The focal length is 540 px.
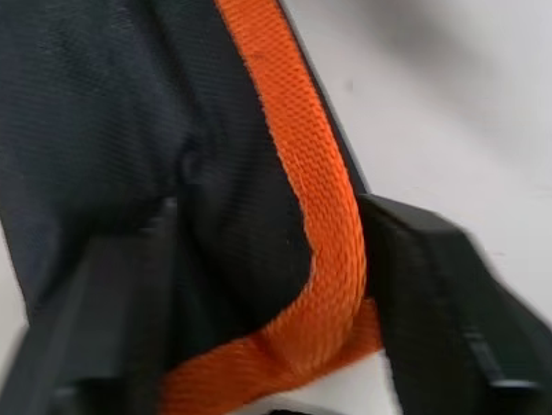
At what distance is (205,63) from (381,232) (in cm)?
4.6

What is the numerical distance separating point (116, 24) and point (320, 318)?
0.066 m

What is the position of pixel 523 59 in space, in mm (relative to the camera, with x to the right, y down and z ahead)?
(58, -35, 129)

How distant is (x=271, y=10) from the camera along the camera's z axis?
4.04 inches

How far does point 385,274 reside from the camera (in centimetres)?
8.7

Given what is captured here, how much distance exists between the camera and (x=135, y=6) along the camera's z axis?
10.1cm

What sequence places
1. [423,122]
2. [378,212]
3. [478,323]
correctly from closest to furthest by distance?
[478,323], [378,212], [423,122]

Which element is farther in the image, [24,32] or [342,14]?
[342,14]

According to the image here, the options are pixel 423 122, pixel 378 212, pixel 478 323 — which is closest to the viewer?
pixel 478 323

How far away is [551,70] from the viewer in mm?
130

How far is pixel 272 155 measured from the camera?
0.322 ft

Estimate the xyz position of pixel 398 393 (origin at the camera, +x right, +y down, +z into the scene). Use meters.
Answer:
(0.018, 0.027, 0.085)

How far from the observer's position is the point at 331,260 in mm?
92

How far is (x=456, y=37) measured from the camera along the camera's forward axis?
127 mm

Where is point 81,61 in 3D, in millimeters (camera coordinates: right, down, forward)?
(-37, -28, 98)

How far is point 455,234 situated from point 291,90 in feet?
0.130

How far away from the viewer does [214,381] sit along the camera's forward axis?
9.1cm

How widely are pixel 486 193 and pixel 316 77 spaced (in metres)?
0.045

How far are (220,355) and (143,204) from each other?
3.0 cm

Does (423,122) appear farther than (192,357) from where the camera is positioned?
Yes

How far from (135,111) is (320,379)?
2.39 inches

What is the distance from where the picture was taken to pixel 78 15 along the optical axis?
3.88 inches

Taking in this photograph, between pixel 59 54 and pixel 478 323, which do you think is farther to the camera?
pixel 59 54
